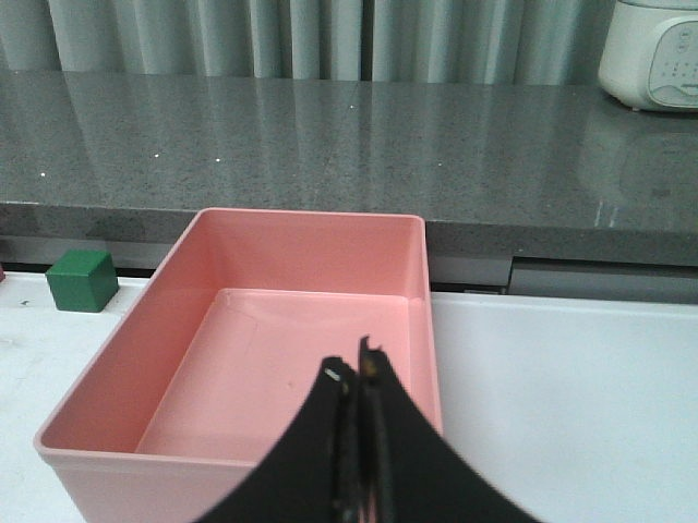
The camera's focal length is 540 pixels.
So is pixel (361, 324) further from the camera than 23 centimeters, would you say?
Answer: yes
